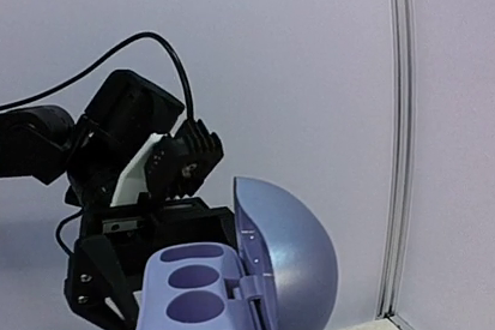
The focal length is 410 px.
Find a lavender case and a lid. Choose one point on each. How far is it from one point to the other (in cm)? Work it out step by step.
Lavender case: pixel (222, 307), depth ≈ 8.9 cm
Lid: pixel (285, 245), depth ≈ 8.9 cm
Gap across the image ≈ 2.0 cm
Depth gap = 8.9 − 8.9 = 0.0 cm
Straight-line distance = √(gap across the image² + depth gap²) = √(2.0² + 0.0²) = 2.0 cm
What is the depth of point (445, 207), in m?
0.617
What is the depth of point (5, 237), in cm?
63.3
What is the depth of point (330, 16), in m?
0.644
